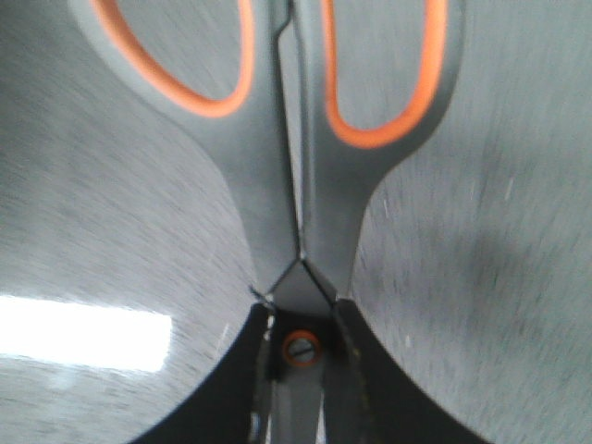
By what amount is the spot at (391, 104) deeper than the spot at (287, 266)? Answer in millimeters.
210 millimetres

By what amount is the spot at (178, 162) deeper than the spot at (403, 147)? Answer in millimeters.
198 millimetres

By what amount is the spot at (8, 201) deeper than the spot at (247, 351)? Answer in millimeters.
188 millimetres

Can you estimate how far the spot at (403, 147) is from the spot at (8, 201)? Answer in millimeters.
271 millimetres

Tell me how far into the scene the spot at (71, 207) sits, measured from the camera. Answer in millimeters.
281 millimetres

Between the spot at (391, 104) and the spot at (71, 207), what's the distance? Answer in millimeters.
217 millimetres

